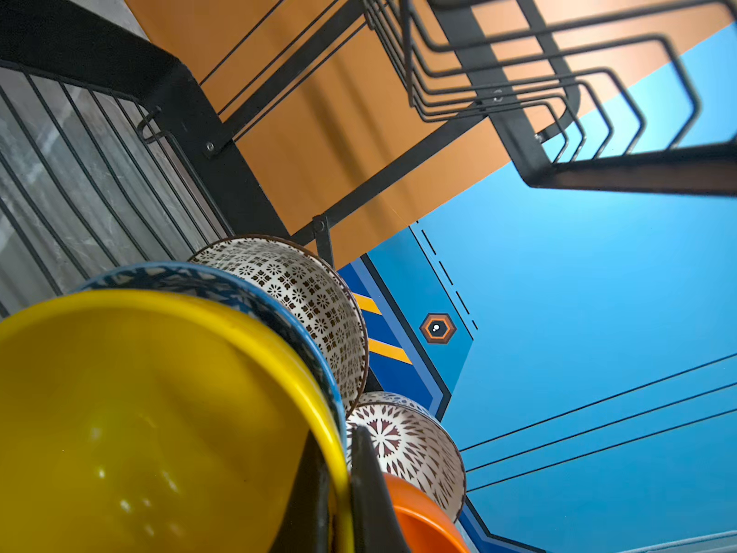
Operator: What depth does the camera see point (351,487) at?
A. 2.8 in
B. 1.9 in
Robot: A
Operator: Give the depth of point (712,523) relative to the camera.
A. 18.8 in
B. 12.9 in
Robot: A
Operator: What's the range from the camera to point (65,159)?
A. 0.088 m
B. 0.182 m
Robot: B
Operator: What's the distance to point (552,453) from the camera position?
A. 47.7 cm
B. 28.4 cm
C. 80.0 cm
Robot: A
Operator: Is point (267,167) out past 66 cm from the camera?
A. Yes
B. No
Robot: B
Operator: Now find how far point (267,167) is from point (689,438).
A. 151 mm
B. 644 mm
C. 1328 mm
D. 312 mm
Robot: B
